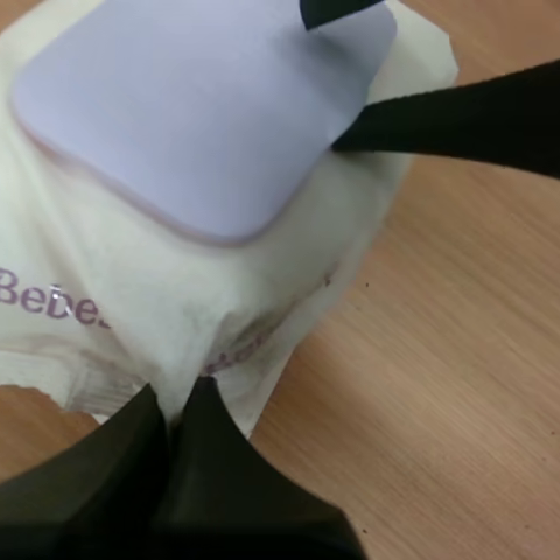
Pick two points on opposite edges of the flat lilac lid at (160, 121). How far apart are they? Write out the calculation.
Actual span ~ 8.3 cm
Endpoints: (20, 121), (352, 121)
Span in the image = 352 - 20 = 332 px
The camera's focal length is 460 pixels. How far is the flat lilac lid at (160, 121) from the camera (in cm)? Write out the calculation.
Distance from the camera = focal length * actual span / span in the image = 460 * 8.3 / 332 = 11.5 cm
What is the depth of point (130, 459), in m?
0.076
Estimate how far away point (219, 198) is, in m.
0.100
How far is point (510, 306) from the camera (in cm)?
20.9
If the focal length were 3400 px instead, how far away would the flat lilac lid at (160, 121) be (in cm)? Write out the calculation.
Distance from the camera = focal length * actual span / span in the image = 3400 * 8.3 / 332 = 85.0 cm
